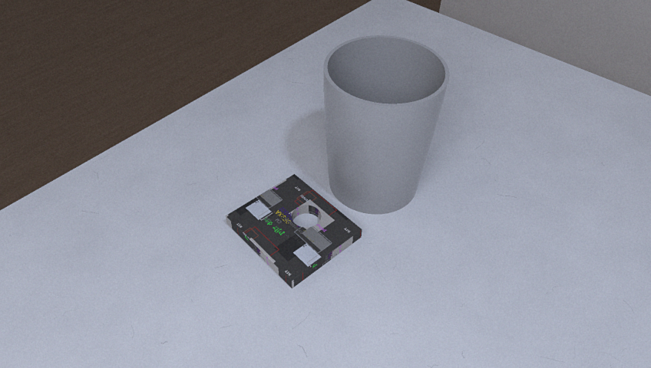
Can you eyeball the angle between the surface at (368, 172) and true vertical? Around 3 degrees.
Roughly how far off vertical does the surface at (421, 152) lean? Around 4 degrees.
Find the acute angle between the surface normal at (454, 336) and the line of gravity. Around 0 degrees.
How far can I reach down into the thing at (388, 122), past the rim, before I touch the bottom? Around 100 mm.
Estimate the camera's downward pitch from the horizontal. Around 46 degrees.
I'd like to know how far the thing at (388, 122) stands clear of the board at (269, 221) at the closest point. Around 11 mm.
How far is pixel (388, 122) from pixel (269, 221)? Around 112 mm.
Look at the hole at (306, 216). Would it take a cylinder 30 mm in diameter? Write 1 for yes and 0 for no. 0
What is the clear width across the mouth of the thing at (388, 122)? Around 75 mm.
